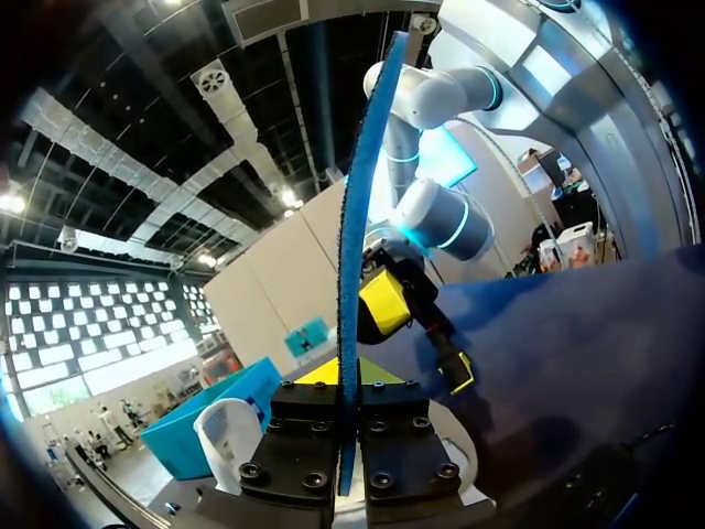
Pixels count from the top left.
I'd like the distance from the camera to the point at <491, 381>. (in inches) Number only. 9
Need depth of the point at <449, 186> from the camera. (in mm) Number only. 1648
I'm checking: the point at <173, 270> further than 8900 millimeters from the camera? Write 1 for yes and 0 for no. 0
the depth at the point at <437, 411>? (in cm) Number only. 12
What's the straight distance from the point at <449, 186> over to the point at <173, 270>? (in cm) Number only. 772
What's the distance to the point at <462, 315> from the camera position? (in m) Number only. 0.47
